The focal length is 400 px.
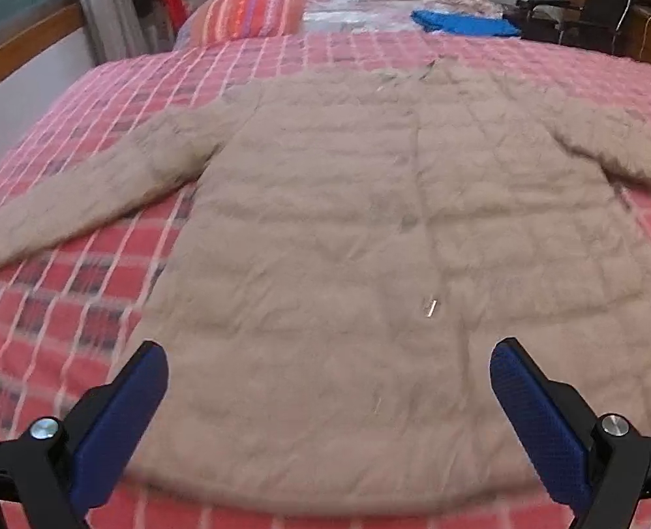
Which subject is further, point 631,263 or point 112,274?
point 112,274

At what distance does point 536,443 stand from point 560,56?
2.753 feet

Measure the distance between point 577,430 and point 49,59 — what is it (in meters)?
1.928

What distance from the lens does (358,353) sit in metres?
0.275

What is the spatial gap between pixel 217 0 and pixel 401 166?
1.436 metres

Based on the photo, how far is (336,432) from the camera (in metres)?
0.240

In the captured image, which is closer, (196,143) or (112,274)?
(112,274)

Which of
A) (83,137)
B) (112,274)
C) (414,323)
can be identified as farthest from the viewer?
(83,137)

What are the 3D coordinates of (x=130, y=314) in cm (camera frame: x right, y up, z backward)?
(-17.1, -4.6, -32.3)

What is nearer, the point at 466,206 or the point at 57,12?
the point at 466,206

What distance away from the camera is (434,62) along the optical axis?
1.891 feet

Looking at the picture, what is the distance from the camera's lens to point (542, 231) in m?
0.329

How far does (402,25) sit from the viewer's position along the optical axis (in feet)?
5.319

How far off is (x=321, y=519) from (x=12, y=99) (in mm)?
1661

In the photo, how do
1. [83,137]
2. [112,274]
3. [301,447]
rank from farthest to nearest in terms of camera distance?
[83,137] → [112,274] → [301,447]

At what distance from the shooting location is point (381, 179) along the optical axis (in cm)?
39.3

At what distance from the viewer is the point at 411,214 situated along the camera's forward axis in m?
0.358

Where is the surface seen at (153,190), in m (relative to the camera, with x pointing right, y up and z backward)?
(-0.193, 0.080, -0.415)

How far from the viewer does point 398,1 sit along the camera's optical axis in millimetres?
1923

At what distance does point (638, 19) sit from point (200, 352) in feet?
8.093

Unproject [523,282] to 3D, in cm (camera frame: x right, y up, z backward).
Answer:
(16.0, -1.7, -29.8)

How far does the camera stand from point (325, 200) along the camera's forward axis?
1.233ft

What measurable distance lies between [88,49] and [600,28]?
271.4 cm
